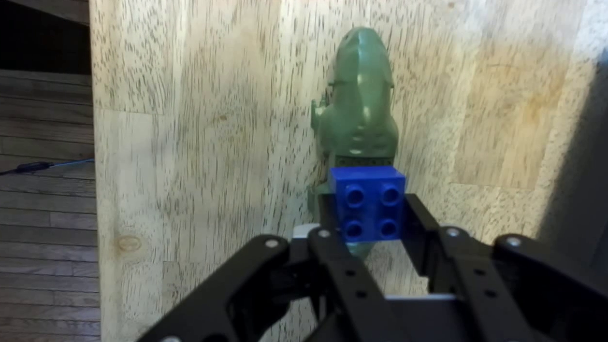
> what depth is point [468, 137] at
That's 24.4 centimetres.
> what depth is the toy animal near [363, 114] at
That's 17.7 centimetres.
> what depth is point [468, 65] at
That's 23.2 centimetres.
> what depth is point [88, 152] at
That's 109.4 centimetres.
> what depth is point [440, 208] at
That's 25.5 centimetres.
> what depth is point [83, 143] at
That's 108.7 centimetres.
